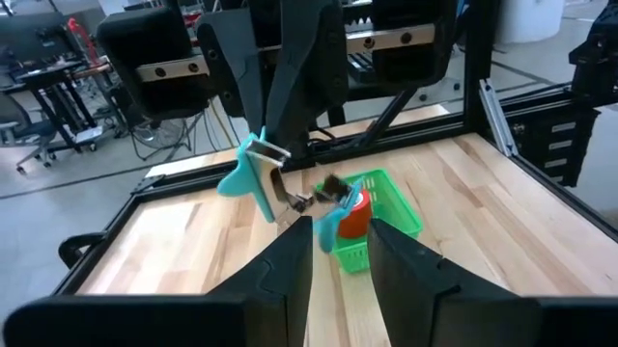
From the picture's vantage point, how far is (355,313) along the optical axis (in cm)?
36.5

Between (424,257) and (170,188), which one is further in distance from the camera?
(170,188)

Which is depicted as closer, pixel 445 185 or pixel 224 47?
pixel 224 47

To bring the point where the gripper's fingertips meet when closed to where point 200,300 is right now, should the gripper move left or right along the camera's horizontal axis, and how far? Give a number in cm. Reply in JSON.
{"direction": "left", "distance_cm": 2.3}

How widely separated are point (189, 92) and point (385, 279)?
172 millimetres

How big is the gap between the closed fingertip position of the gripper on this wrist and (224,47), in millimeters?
117

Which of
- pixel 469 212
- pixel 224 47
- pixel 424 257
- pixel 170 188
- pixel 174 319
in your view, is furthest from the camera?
pixel 170 188

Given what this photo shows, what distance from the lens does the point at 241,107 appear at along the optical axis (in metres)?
0.176

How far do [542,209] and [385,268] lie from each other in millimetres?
468

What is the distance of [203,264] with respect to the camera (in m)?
0.493

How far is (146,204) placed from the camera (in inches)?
27.56

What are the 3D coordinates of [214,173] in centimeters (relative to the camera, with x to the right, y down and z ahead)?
(-22.1, -0.7, 71.3)

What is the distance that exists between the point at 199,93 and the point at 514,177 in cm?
51.1

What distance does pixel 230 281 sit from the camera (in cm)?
6.4

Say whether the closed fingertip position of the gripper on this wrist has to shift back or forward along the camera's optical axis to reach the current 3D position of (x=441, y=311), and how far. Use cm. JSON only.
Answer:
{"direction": "back", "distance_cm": 5.3}

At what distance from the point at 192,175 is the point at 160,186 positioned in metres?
0.081

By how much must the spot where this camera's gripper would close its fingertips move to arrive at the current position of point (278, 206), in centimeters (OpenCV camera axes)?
(-2.5, -0.6, 2.8)

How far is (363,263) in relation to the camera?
40.9 centimetres

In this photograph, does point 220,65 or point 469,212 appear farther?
point 469,212

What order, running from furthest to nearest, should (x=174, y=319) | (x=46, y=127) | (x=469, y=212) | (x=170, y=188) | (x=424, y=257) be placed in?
(x=46, y=127)
(x=170, y=188)
(x=469, y=212)
(x=424, y=257)
(x=174, y=319)

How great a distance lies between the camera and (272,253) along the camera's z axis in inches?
3.08

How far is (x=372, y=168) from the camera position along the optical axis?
0.630 meters

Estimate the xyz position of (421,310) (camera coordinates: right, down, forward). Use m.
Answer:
(0.023, 0.028, 0.064)

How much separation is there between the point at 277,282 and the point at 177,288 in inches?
18.23

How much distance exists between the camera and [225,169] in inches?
28.00

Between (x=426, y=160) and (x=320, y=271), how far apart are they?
1.071ft

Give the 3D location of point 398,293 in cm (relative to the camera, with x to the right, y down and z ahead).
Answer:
(2.1, 2.9, 7.7)
